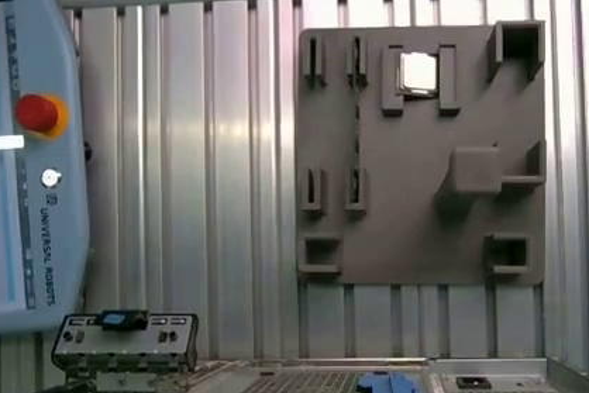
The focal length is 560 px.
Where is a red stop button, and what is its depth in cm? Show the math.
Location: (35, 111)
Endpoints: (37, 95), (37, 131)
Size in pixels = 131 - 95 = 36 px
Physical size ≈ 2.8 cm
Distance = focal length * physical size / size in pixels = 560 * 2.8 / 36 = 43.6 cm
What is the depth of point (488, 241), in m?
0.46
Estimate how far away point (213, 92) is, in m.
0.48
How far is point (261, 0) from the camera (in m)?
0.48
